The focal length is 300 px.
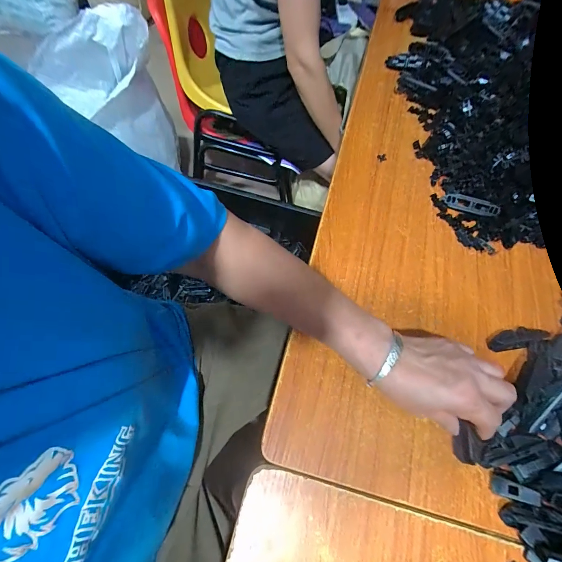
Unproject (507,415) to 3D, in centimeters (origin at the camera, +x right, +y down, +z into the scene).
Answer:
(24.7, 14.6, 33.1)

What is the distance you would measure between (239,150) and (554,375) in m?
0.844

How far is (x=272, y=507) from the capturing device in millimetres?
302

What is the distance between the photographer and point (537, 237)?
45.5 cm

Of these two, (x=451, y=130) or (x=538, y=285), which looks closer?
(x=538, y=285)

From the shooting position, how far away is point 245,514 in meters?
0.298

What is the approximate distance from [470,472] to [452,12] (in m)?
0.860

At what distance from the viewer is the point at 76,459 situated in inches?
7.40

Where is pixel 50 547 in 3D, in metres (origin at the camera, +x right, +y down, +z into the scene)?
(-0.134, 0.155, 0.176)

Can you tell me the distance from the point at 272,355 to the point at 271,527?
0.642 feet

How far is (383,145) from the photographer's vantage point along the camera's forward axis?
52.0 cm

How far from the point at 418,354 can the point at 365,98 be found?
0.522 m

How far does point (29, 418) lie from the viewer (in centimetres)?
17.0

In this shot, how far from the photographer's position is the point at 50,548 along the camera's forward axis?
0.176 m

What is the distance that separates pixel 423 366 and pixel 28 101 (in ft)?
1.123

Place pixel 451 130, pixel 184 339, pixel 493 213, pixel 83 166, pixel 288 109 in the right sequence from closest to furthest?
pixel 83 166 → pixel 184 339 → pixel 493 213 → pixel 451 130 → pixel 288 109

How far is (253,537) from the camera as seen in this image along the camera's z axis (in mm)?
292

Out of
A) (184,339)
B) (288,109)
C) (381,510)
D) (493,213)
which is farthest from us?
(288,109)

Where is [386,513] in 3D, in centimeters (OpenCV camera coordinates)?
(10.6, 23.3, 30.4)

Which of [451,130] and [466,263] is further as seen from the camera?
[451,130]

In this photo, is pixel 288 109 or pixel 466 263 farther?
pixel 288 109

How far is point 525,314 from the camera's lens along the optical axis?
0.408 m
